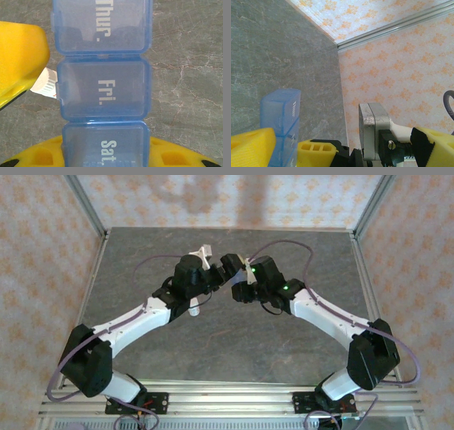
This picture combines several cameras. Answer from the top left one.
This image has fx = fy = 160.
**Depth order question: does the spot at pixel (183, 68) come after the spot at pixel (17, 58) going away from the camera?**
Yes.

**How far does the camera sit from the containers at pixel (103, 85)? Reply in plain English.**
It's roughly 6.6 cm from the lens.

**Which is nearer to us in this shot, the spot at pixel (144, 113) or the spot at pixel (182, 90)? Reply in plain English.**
The spot at pixel (144, 113).

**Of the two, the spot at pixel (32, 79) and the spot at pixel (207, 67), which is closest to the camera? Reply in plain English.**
The spot at pixel (32, 79), I think.

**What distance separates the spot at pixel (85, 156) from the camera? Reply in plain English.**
6.9 cm from the camera.

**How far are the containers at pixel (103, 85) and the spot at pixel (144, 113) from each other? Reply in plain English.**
Somewhere around 2.2 cm.

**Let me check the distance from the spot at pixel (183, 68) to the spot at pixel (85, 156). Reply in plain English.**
I get 22.1 cm.

